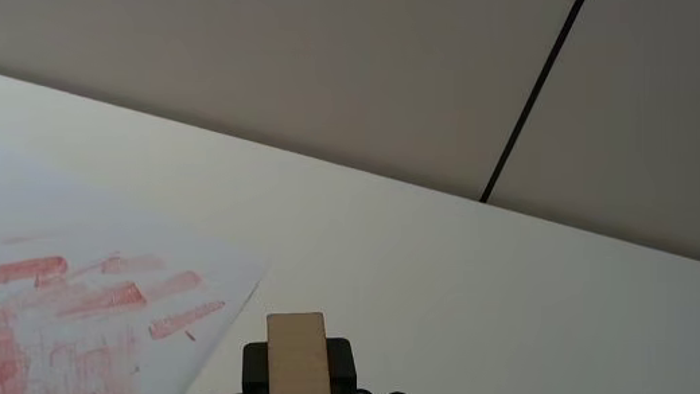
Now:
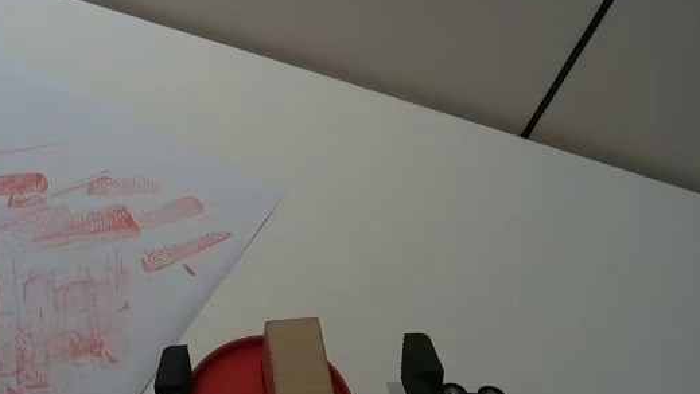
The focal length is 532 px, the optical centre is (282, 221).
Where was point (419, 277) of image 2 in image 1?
[389, 333]
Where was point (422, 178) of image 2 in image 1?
[390, 243]
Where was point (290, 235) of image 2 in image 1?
[276, 301]
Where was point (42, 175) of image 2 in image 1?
[62, 258]
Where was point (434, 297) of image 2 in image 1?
[402, 350]
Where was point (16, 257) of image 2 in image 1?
[43, 331]
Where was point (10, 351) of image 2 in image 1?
out of view
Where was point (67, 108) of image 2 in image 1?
[82, 197]
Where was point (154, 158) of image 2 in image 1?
[157, 237]
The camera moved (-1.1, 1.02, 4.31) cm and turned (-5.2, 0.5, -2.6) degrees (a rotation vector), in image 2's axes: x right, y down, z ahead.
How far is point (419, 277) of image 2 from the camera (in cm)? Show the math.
Match in image 1: (389, 333)
Lens distortion: small
With the camera's turn undone = (389, 333) rotated by (5.2, -0.5, 2.6) degrees = (379, 288)
Parallax in x = 379 - 419 = -40 px
Pixels from centre = 379 - 282 = 97 px
Depth = (focal length · move right - pixels from centre · move ahead) / parallax = (532 · (-1.1) - 97 · 4.31) / (-40) = (-585.2 - 418.07) / (-40) = -1003.27 / (-40) = 25.1 cm
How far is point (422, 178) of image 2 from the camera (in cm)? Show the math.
Match in image 1: (390, 243)
Lens distortion: small
With the camera's turn undone = (390, 243) rotated by (5.2, -0.5, 2.6) degrees = (385, 199)
Parallax in x = 385 - 422 = -37 px
Pixels from centre = 385 - 282 = 103 px
Depth = (focal length · move right - pixels from centre · move ahead) / parallax = (532 · (-1.1) - 103 · 4.31) / (-37) = (-585.2 - 443.93) / (-37) = -1029.13 / (-37) = 27.8 cm
